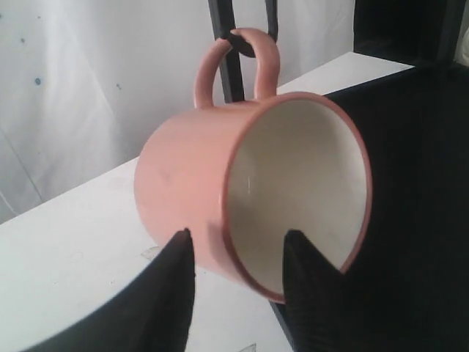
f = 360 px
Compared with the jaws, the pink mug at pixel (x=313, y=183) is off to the right.
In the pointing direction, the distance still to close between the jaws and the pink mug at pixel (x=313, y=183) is 0.068 m.
